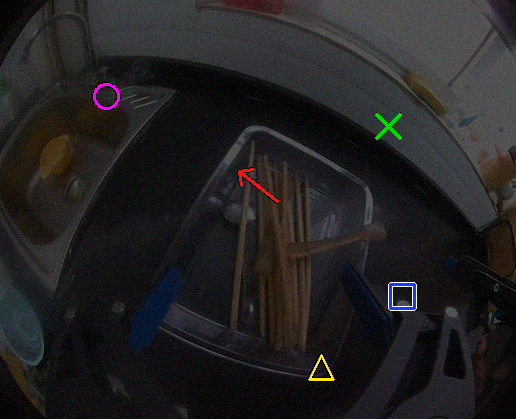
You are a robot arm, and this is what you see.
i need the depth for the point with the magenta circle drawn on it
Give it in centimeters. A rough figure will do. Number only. 27
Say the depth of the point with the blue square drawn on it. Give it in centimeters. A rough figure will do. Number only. 26
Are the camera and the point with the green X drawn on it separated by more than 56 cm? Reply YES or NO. NO
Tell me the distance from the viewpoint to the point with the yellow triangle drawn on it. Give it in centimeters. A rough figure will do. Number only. 15
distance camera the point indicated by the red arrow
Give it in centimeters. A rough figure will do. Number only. 27
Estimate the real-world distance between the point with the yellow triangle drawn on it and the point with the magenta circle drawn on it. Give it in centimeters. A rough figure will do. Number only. 57
